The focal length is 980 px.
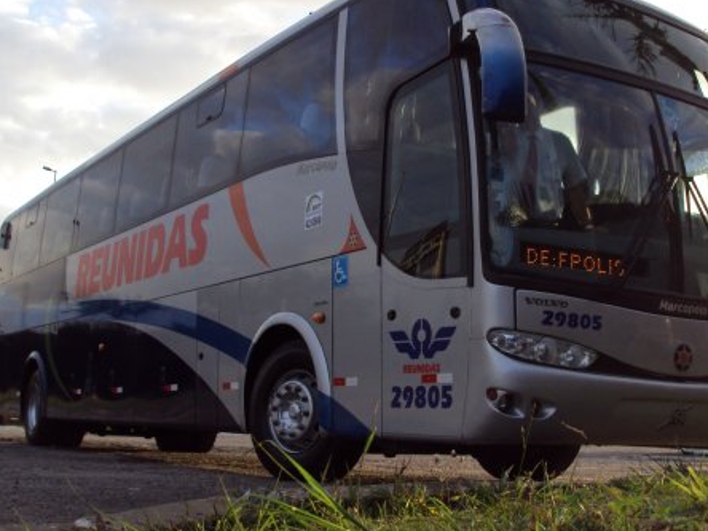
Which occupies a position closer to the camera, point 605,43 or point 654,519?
point 654,519

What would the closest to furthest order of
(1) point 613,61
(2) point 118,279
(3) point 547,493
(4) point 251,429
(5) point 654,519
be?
(5) point 654,519, (3) point 547,493, (1) point 613,61, (4) point 251,429, (2) point 118,279

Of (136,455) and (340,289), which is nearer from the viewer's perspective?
(340,289)

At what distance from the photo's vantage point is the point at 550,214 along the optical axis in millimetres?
6007

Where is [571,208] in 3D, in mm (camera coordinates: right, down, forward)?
(1360, -359, 6077)

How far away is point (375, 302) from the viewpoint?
665 cm

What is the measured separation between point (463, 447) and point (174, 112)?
6050mm

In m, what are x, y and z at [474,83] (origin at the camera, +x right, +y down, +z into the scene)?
(0.76, -1.14, 6.12)

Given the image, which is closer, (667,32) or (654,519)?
(654,519)

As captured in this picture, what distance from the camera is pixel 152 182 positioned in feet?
36.1

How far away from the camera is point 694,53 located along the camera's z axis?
7512mm

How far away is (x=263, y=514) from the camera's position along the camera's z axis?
3999 mm

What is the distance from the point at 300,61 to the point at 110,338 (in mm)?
4979

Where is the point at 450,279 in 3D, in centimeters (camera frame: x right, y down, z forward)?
(59, 9, 601)

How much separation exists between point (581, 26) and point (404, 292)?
7.52 ft

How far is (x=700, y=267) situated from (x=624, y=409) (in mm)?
1235

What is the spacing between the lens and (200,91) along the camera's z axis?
10.2m

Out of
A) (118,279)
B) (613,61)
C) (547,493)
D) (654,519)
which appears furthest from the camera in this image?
(118,279)

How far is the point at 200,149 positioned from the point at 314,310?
319 centimetres

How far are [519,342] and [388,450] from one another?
1503 millimetres

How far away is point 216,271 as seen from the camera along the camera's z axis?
9005 mm

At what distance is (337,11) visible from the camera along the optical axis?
782 cm

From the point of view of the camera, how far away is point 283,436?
755 cm
